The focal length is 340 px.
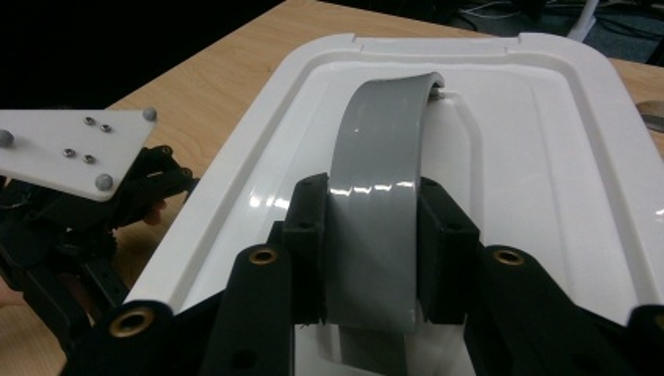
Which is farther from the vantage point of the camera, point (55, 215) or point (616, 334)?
point (55, 215)

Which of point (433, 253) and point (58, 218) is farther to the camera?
point (58, 218)

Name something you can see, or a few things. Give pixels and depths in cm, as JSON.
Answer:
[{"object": "grey strap handle", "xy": [381, 165], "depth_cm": 9.6}]

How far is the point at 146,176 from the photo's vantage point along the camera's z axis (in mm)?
226

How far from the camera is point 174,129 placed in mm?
398

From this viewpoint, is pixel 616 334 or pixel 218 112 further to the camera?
pixel 218 112

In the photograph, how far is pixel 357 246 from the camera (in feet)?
0.30

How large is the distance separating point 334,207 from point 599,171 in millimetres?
140

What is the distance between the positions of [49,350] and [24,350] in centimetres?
2.0

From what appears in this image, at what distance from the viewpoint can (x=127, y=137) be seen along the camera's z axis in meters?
0.16

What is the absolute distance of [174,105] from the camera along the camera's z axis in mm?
431

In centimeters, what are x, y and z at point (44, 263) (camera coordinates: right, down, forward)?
(-13.4, 3.6, 15.8)

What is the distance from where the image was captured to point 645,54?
1.38 metres

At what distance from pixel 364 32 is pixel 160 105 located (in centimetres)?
29.7

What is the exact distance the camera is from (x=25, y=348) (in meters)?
0.24

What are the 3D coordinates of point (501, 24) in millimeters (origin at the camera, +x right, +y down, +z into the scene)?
(838, -803, 1662)

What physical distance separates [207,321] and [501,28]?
6.394 feet

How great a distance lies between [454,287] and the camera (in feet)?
0.25
